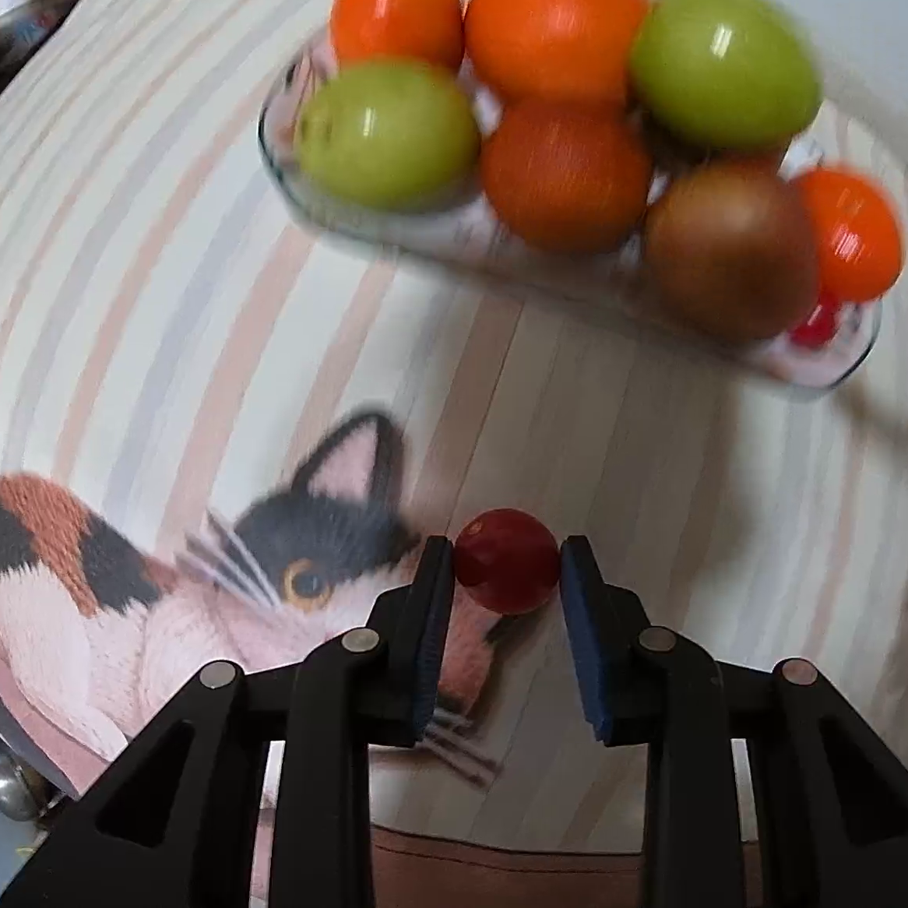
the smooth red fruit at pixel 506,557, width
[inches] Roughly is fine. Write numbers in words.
One inch.
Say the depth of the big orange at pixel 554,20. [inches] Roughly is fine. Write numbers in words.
Four inches.
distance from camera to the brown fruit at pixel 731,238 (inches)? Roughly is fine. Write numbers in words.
Four inches.
